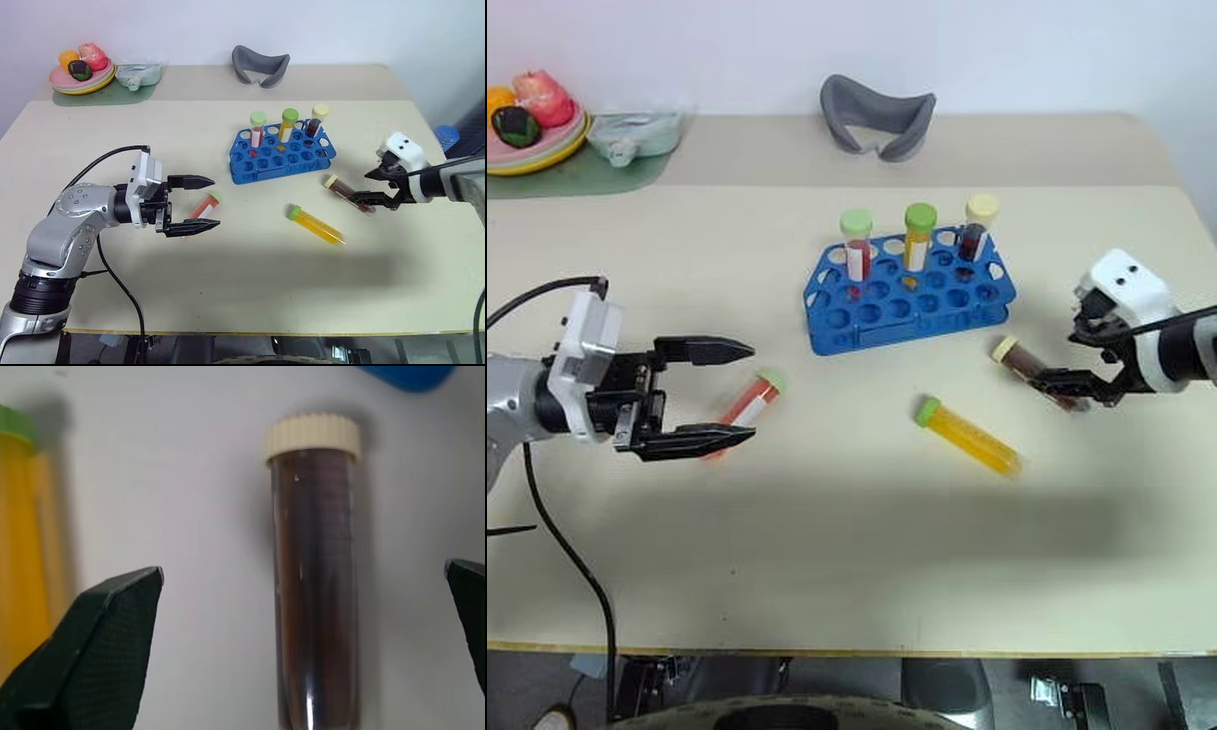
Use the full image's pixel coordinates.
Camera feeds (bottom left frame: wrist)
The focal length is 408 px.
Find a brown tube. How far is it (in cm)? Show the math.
Position in the image: (313, 591)
Edge pixels: (275, 599), (357, 599)
Apparent size = 357 - 275 = 82 px
Physical size: about 2.6 cm
Distance = focal length * physical size / apparent size = 408 * 2.6 / 82 = 12.9 cm
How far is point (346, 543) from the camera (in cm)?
12.8
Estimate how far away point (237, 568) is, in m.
0.15
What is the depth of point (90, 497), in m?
0.16
